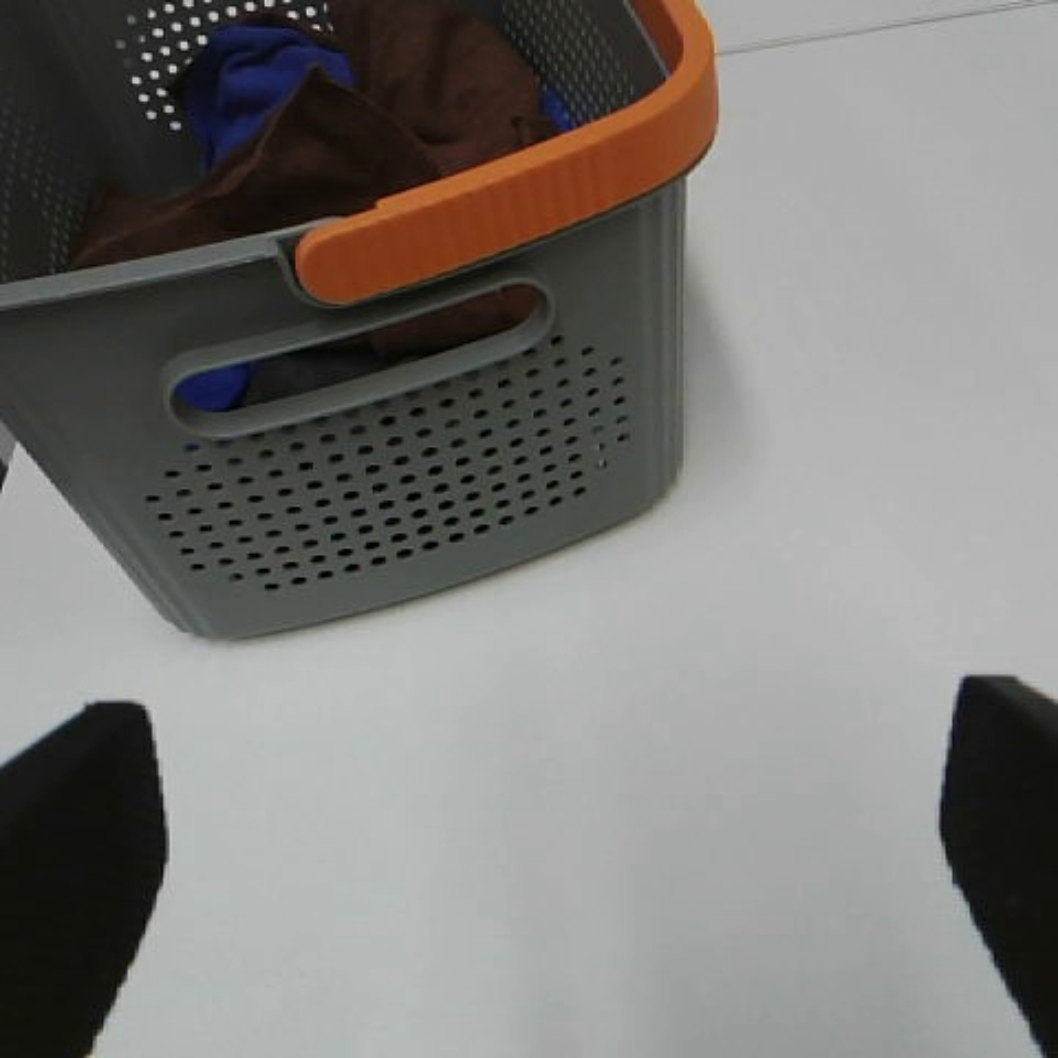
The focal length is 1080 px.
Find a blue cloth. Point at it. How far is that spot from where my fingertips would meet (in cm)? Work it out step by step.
Where the fingertips would meet: at (542, 766), depth ≈ 12.1 cm
Blue cloth: at (250, 67), depth ≈ 59.7 cm
Ahead = object depth - fingertip depth = 59.7 - 12.1 = 47.6 cm
Right of the fingertips ≈ -15.9 cm
Down from the fingertips ≈ -25.7 cm
Straight-line distance = sqrt(ahead^2 + right^2 + down^2) = sqrt(47.6^2 + (-15.9)^2 + (-25.7)^2) = 56.4 cm
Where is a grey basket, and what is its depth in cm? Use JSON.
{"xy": [402, 483], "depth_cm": 38.5}
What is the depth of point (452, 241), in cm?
30.5
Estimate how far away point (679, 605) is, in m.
0.43
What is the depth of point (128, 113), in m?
0.61
